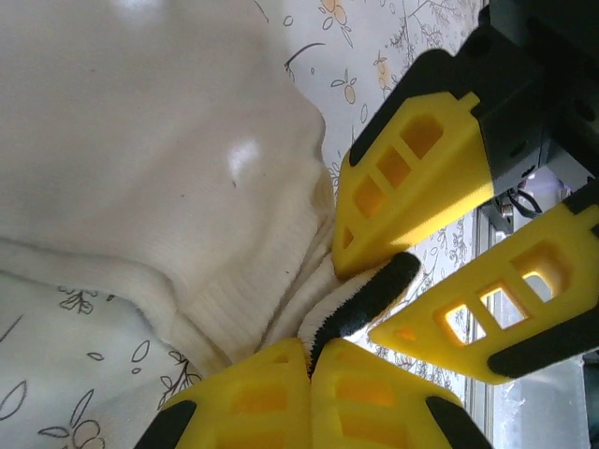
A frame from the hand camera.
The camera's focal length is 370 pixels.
Between the spot at <367, 114> and the spot at <41, 240>, which is further from where the shot was taken? Answer: the spot at <367, 114>
Determine whether the soft cream knit sock @ <141, 140> is located at a distance greater than 7 in from the camera. Write 1 for yes and 0 for no. Answer: 0
Guess how far the spot at <434, 52> is from the lens. Answer in inches. Answer: 3.7 in
How much distance separates the camera from the spot at <182, 69>? Answer in inches. Answer: 3.9 in
Can you tell if the spot at <26, 304> is closer to the camera than the spot at <398, 163>? Write 1 for yes and 0 for no. Answer: 1
What is the depth value of the spot at <30, 273>? Answer in inches. Answer: 2.7 in
From the soft cream knit sock @ <141, 140>, how far is the spot at <30, 273>? Answer in inches. Answer: 1.5 in
What's the straight distance from the spot at <182, 69> over to the spot at <26, 304>? Answer in inches. Answer: 2.7 in
